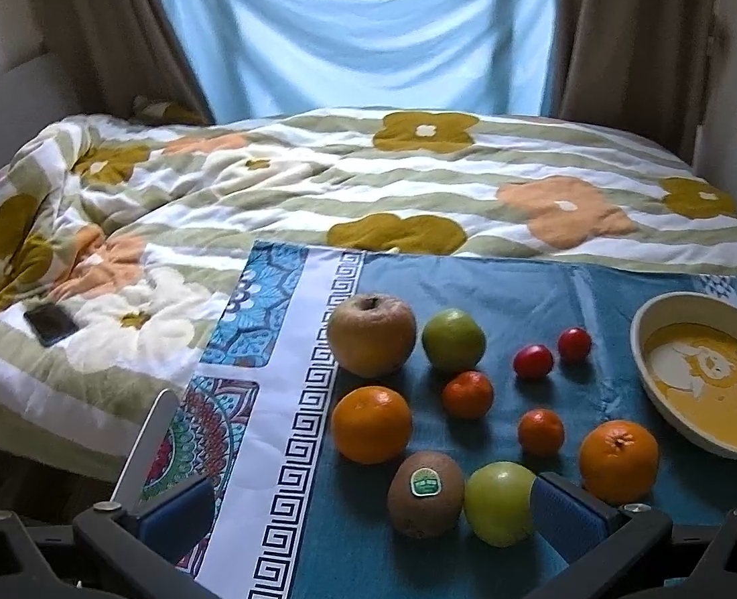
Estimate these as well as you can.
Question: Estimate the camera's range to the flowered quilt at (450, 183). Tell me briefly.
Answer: Along the camera's viewing axis, the flowered quilt at (450, 183) is 106.8 centimetres out.

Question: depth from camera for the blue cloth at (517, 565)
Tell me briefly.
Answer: From the viewpoint of this photo, the blue cloth at (517, 565) is 28.4 centimetres away.

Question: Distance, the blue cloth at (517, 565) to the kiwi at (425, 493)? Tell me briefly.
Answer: The distance of the blue cloth at (517, 565) from the kiwi at (425, 493) is about 8.2 centimetres.

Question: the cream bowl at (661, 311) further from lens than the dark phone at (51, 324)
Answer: No.

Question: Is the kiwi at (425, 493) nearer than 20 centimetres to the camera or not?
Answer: No.

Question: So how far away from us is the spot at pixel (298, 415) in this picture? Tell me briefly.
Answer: The spot at pixel (298, 415) has a depth from the camera of 39.4 centimetres.

